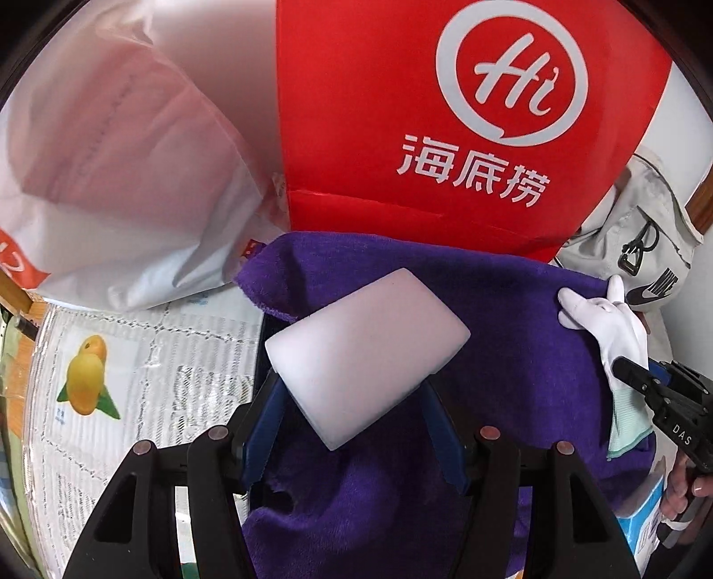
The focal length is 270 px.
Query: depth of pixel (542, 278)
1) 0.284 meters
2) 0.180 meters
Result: 2)
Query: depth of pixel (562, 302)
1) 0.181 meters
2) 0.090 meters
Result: 1)
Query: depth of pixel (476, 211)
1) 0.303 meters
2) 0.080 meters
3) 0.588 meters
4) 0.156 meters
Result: 4)
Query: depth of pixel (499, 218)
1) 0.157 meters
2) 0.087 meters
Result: 1)
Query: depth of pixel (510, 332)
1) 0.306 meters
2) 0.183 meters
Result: 2)
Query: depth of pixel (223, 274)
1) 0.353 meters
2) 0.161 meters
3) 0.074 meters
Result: 2)
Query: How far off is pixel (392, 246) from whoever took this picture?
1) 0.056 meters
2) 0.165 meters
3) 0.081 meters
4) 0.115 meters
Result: 2)
